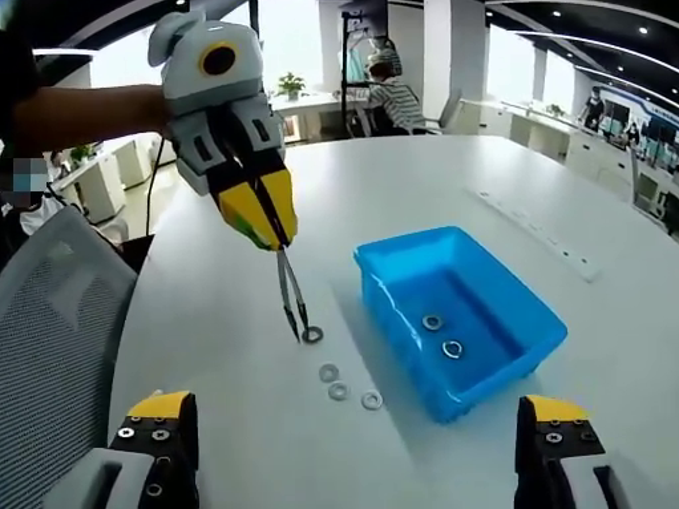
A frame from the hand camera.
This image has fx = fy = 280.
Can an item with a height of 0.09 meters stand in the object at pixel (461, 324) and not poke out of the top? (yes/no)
no
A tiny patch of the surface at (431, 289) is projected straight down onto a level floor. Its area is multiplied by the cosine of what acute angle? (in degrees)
2°
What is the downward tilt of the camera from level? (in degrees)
36°
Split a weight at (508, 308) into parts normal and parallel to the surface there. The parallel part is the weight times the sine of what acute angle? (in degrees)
82°
